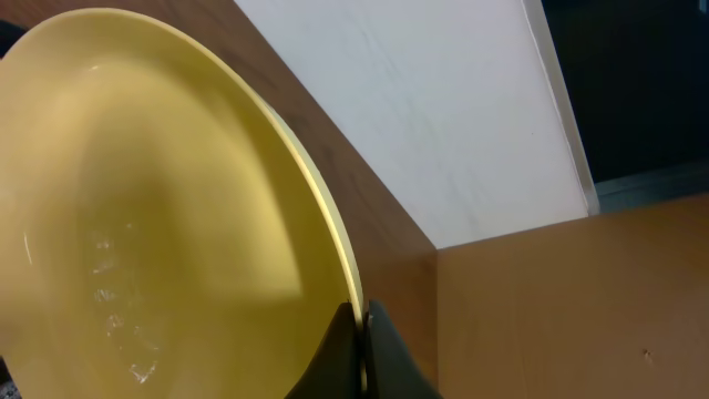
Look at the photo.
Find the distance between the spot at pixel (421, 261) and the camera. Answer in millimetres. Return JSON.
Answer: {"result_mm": 839}
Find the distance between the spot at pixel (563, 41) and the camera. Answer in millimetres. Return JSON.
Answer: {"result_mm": 560}
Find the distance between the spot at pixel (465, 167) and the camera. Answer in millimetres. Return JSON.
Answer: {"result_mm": 728}
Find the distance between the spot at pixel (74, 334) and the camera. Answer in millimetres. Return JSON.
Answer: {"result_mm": 151}
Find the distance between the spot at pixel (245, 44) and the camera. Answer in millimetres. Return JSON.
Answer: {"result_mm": 533}
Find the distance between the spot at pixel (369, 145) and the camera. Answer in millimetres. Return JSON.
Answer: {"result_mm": 723}
